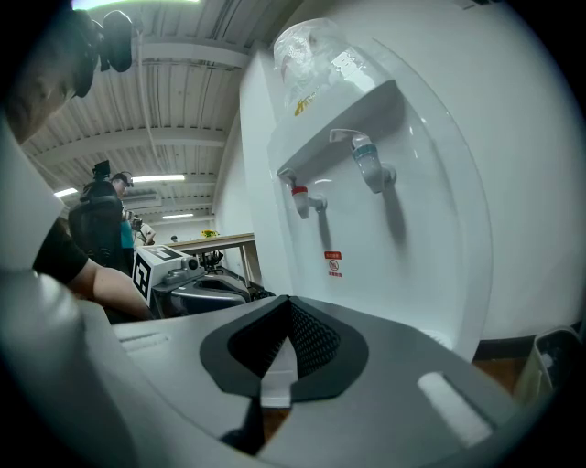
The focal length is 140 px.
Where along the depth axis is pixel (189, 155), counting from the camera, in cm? 257 centimeters
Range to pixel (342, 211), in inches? 8 inches
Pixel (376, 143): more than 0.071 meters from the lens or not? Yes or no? Yes
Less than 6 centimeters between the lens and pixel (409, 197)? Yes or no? No
